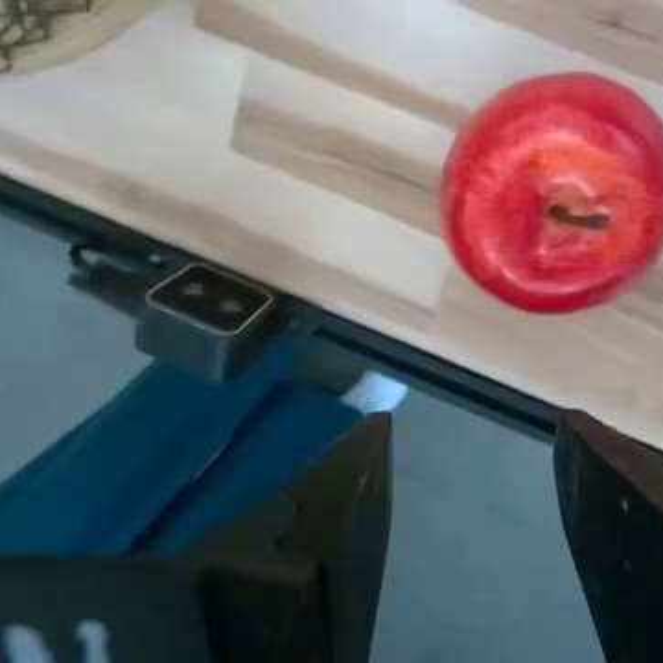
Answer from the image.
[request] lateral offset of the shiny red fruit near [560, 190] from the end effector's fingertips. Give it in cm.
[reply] Roughly 3.2 cm right for the shiny red fruit near [560, 190].
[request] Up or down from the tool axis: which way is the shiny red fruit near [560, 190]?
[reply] In gripper coordinates, the vertical direction toward the shiny red fruit near [560, 190] is up.
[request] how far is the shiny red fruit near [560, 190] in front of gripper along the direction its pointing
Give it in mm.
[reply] Roughly 86 mm.
